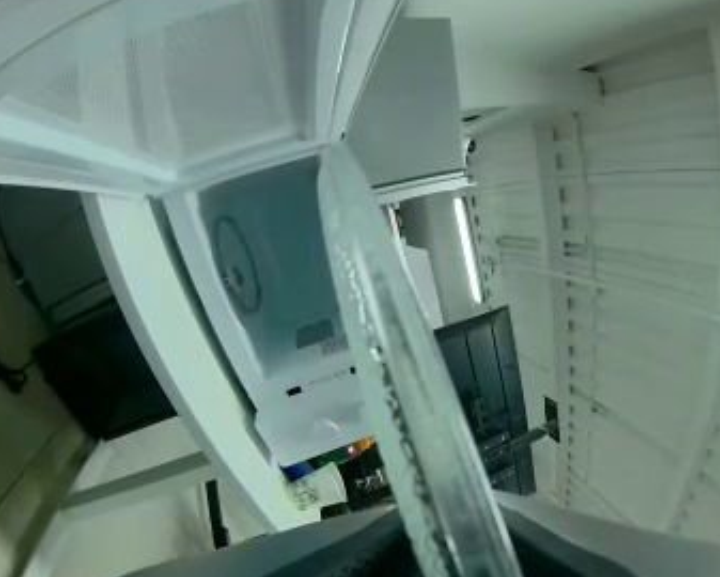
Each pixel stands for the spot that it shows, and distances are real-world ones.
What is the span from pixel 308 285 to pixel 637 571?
687mm

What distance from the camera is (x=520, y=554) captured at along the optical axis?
5.4 cm

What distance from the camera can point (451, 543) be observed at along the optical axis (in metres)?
0.056

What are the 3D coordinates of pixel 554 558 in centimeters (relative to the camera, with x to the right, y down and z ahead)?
(3.9, 5.7, 4.5)

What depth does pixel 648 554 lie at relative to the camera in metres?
0.036

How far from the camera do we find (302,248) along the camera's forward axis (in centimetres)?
67.7

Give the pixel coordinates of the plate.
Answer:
(424,460)

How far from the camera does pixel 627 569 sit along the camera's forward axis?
3.5cm

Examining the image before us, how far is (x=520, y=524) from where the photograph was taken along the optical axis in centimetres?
6.0

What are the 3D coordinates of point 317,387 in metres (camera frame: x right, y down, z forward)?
(-0.071, 0.153, 0.498)

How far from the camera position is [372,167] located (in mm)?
925

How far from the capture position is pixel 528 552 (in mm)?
52

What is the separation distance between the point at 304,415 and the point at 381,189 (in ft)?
2.234
